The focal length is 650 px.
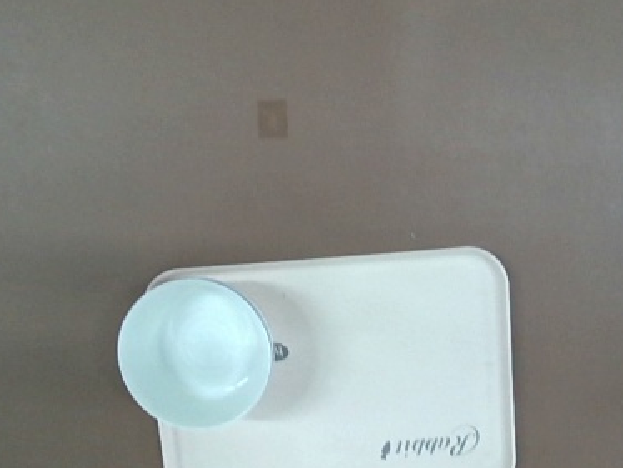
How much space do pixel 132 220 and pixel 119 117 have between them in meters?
0.085

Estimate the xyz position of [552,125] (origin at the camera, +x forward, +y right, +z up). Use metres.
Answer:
(0.522, 0.196, 0.088)

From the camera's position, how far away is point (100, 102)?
0.555 metres

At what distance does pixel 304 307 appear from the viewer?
21.60 inches

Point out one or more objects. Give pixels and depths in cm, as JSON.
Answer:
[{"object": "pale cup", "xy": [197, 353], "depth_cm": 54.5}]

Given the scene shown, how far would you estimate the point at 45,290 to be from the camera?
1.869 ft

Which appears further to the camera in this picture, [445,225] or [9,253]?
[9,253]

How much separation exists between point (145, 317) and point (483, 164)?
11.77 inches

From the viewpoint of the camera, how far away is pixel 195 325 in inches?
21.37

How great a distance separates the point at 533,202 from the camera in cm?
52.7

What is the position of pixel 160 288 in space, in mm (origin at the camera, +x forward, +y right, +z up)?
(505, -115, -43)

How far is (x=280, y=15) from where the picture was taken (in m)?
0.538

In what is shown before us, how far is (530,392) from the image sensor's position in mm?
536

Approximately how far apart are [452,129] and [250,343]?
9.54 inches

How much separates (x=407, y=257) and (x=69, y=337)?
301mm

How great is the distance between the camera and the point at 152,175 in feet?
1.821

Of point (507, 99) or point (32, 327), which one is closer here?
point (507, 99)
